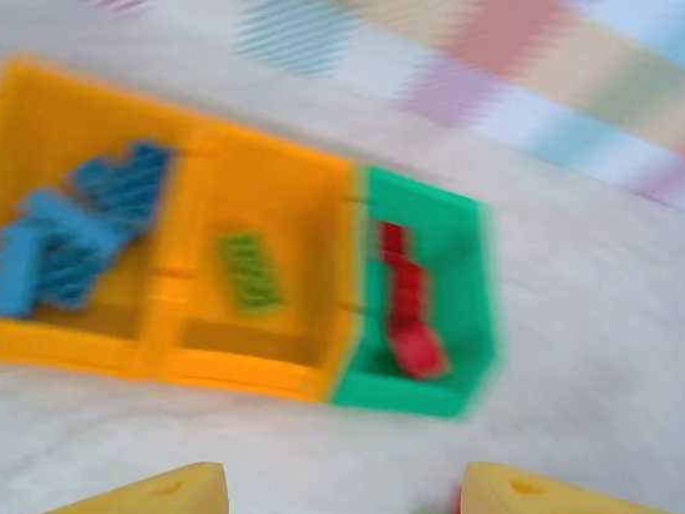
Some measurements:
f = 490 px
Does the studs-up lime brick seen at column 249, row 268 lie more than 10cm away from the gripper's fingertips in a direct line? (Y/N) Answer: Y
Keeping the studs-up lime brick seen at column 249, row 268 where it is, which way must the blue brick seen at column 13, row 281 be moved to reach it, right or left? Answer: right
